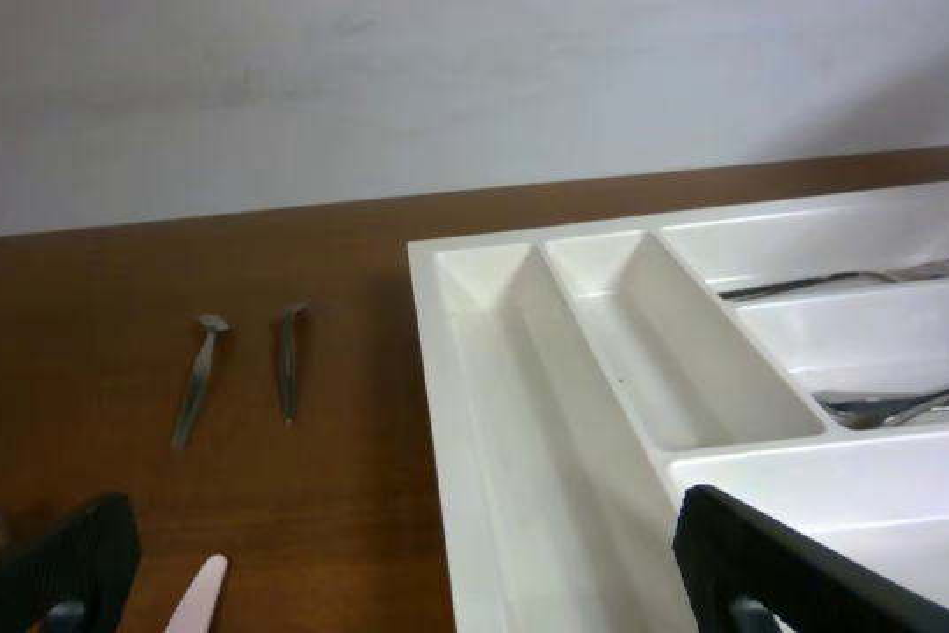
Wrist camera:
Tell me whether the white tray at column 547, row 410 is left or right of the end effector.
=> Right
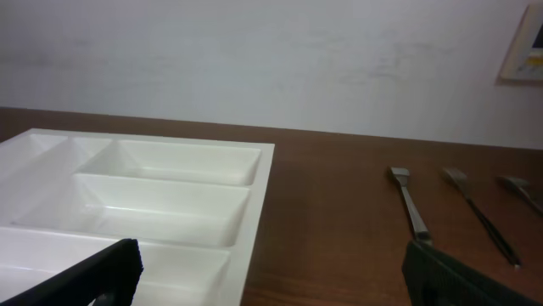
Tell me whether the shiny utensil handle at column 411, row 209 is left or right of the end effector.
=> Right
